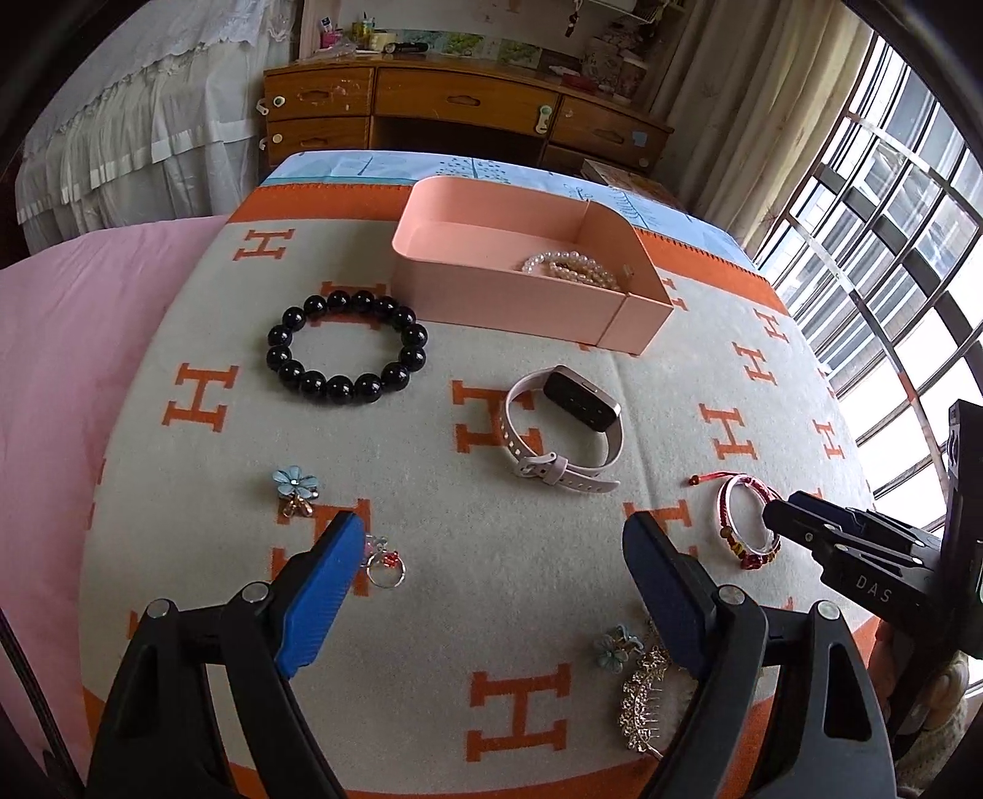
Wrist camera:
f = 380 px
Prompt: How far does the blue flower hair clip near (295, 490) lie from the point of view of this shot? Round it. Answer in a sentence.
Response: Judging by eye, the blue flower hair clip near (295, 490) is 15 centimetres from the camera.

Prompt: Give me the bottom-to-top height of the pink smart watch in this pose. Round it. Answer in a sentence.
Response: In this pose, the height of the pink smart watch is 2 centimetres.

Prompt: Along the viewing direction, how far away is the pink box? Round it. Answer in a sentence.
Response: From the viewpoint of this photo, the pink box is 28 centimetres away.

